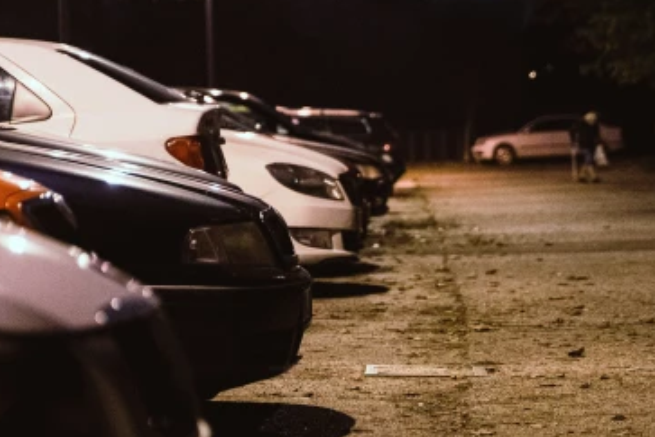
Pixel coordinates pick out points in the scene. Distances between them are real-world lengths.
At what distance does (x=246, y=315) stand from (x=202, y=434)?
3583 mm

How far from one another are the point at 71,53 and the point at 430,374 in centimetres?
342

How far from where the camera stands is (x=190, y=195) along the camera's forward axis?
24.5 ft

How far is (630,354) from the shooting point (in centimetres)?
1070

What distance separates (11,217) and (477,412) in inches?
125

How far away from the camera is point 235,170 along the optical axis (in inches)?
585

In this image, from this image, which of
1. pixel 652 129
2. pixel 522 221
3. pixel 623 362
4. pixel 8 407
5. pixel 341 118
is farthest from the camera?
pixel 652 129

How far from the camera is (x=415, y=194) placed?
3961 cm

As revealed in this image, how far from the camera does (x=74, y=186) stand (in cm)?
720

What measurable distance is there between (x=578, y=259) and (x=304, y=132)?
858 cm

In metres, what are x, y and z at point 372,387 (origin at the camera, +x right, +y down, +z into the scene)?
(0.23, 0.86, 9.47)

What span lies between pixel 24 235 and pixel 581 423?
498 cm

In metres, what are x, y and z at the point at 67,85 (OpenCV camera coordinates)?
(-1.56, -0.80, 11.15)

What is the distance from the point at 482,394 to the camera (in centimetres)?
923

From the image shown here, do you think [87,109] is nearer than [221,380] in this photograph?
No

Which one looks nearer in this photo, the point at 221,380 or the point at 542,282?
the point at 221,380

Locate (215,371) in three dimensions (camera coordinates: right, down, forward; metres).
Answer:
(-0.43, 0.59, 7.18)

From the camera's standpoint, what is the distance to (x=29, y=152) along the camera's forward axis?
7617 mm

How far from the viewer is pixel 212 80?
132 ft

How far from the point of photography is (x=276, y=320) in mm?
7459

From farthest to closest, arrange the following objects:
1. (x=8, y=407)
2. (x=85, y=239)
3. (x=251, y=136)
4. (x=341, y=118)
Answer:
(x=341, y=118) > (x=251, y=136) > (x=85, y=239) > (x=8, y=407)

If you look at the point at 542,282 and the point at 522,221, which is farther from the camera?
the point at 522,221

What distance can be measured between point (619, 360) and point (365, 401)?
2.10m
